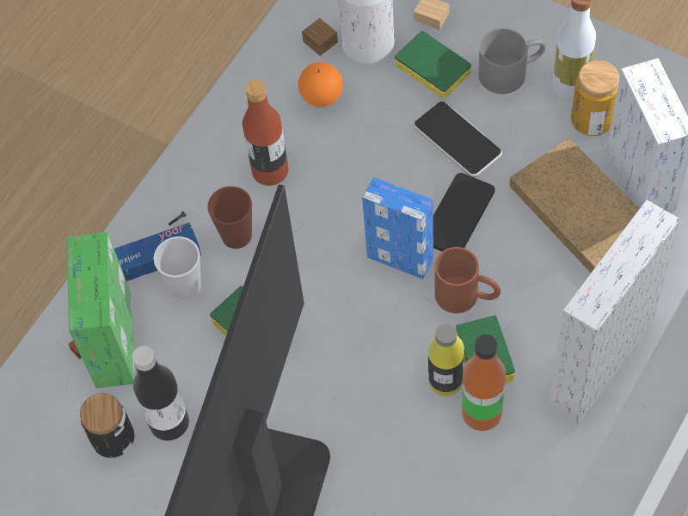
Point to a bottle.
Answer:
[573,48]

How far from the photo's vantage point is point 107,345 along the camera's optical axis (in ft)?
7.279

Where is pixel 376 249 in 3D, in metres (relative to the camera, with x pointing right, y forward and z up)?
(0.050, 2.387, 0.013)

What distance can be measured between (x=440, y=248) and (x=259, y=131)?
1.103 ft

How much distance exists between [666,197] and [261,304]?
29.45 inches

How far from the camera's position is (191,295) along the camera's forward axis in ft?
7.868

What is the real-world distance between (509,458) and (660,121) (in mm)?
537

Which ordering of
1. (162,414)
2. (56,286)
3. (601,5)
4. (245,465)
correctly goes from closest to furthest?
(245,465) < (162,414) < (56,286) < (601,5)

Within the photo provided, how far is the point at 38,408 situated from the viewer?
233.0 centimetres

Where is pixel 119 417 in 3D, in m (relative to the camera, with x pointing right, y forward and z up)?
(-0.320, 2.205, -0.227)

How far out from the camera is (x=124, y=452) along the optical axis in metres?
2.278

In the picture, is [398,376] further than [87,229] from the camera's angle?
No

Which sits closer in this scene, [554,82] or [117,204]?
[554,82]

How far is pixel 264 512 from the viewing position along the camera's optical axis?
2.182m

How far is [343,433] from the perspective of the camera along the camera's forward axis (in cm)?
228.4

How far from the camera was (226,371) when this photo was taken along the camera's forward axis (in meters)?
1.869

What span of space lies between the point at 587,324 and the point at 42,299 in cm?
155.8

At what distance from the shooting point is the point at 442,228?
7.981ft
